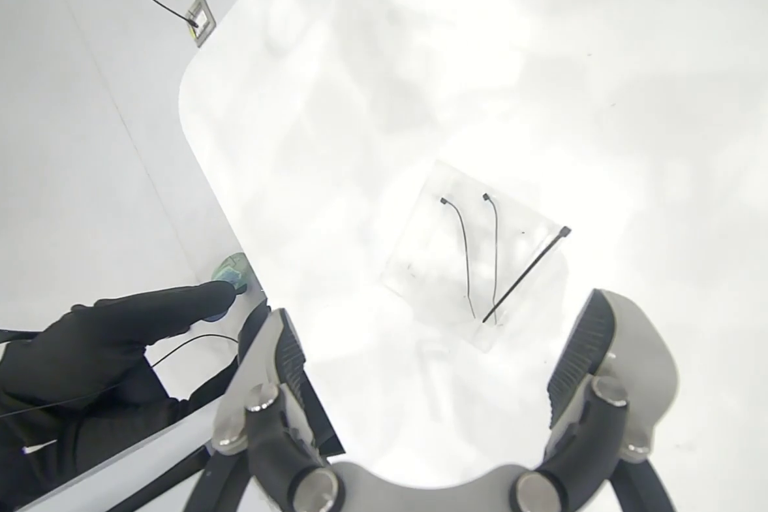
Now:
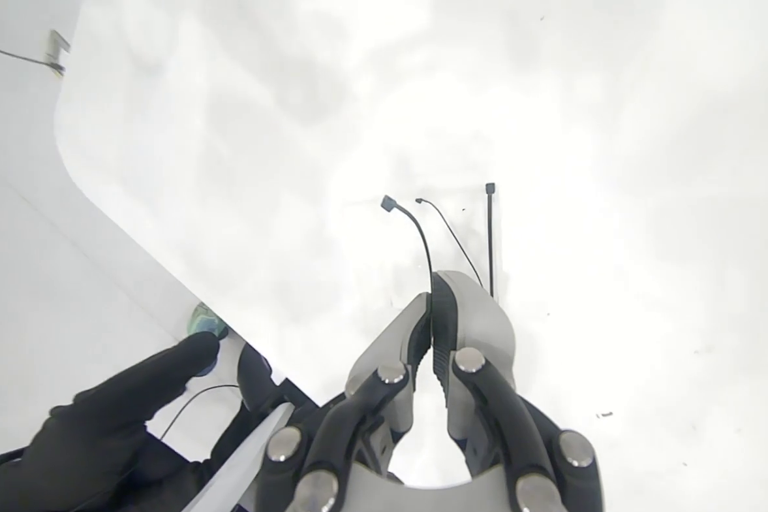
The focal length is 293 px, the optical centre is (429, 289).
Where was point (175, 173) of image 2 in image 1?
[264, 139]
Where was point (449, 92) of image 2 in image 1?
[516, 140]
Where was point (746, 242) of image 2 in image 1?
[753, 353]
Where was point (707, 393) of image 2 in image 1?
[681, 490]
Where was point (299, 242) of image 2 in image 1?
[345, 226]
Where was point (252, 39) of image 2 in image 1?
[367, 52]
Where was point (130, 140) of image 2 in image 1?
[238, 101]
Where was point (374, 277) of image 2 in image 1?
[399, 277]
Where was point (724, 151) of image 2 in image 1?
[752, 263]
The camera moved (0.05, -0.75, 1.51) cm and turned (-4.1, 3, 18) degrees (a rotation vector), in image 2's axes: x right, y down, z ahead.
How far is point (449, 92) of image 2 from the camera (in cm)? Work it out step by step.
Same point in image 1: (516, 140)
Lens distortion: small
Without the rotation = (516, 140) rotated by (4.1, -3, -18) degrees = (448, 96)
Parallax in y = 96 − 92 = 4 px, too small to triangulate
Depth by eye ≈ 17.8 cm
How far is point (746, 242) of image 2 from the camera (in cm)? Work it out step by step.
Same point in image 1: (753, 353)
Lens distortion: small
Without the rotation = (753, 353) rotated by (4.1, -3, -18) degrees = (721, 234)
Parallax in x = 721 − 746 = -25 px
Pixels from centre = 721 − 429 = 292 px
Depth = (focal length × move right − pixels from centre × move ahead) ÷ parallax = (293 × 0.05 − 292 × 1.51) ÷ (-25) = (14.65 − 440.92) ÷ (-25) = -426.27 ÷ (-25) = 17.1 cm
